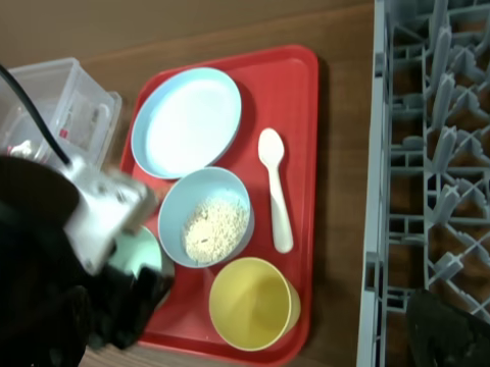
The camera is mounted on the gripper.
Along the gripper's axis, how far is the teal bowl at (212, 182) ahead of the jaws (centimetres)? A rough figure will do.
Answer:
30
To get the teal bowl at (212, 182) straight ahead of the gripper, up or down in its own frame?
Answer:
down
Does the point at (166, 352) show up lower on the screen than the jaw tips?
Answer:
yes
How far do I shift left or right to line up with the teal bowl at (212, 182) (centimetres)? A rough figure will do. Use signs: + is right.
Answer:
-5
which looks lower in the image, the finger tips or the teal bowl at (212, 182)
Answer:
the finger tips
